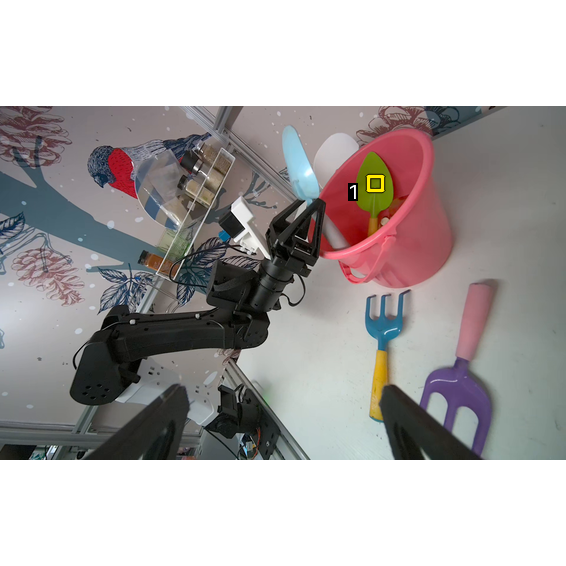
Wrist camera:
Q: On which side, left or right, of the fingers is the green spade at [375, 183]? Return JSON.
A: {"result": "right"}
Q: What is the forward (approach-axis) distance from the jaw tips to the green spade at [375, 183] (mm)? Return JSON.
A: {"result_mm": 355}
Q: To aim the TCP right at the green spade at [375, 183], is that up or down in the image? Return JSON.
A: {"result": "up"}
